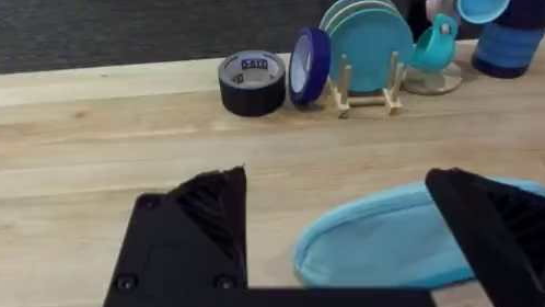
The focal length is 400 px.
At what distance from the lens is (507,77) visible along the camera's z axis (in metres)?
0.591

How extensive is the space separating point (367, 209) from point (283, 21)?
237.7 cm

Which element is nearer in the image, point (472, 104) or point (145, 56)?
point (472, 104)

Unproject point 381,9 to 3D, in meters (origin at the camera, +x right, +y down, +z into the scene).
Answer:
(0.135, -0.179, 0.504)

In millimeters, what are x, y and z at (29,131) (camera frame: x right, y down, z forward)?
(-346, -32, 545)

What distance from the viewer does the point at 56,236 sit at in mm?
426

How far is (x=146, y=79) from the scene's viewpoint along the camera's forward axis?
2.037ft

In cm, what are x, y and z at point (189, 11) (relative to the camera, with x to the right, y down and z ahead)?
(-56.7, -97.0, 268.5)

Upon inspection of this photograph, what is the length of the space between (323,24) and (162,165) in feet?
0.936

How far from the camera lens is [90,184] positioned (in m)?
0.474

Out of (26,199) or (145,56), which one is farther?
(145,56)

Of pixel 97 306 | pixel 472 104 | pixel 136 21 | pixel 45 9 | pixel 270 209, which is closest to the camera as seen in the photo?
pixel 97 306

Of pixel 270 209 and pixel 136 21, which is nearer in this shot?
pixel 270 209

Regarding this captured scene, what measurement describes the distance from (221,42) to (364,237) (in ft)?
7.231

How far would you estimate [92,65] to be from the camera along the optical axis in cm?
224.5

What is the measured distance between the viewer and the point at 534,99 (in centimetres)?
55.8

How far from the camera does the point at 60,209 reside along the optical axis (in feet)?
1.476

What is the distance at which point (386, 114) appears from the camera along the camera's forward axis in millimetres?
545

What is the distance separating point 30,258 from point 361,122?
424 mm

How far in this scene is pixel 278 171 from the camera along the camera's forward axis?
0.481m

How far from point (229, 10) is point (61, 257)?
8.230ft

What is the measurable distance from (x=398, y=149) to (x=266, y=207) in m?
0.183

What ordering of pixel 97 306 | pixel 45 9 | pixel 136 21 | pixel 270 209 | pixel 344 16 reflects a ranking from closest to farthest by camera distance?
1. pixel 97 306
2. pixel 270 209
3. pixel 344 16
4. pixel 136 21
5. pixel 45 9
